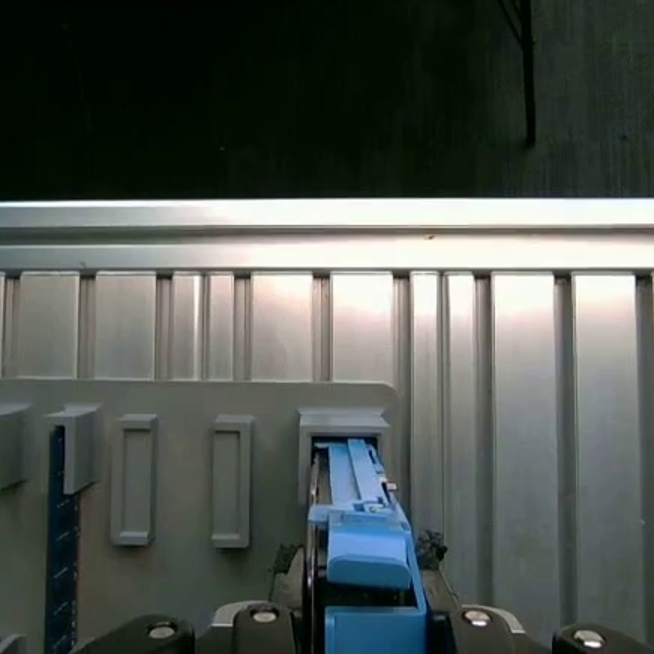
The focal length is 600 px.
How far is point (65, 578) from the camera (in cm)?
27.0
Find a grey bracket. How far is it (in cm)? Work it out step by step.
Position in the image: (231, 429)
Edges: (230, 548), (233, 416)
Size in the image = √((233 - 230)² + (548 - 416)²) = 132 px
True size ≈ 6.0 cm
Distance = focal length · true size / size in the image = 600 · 6.0 / 132 = 27.3 cm
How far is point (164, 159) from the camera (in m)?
1.076
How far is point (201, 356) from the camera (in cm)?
29.3
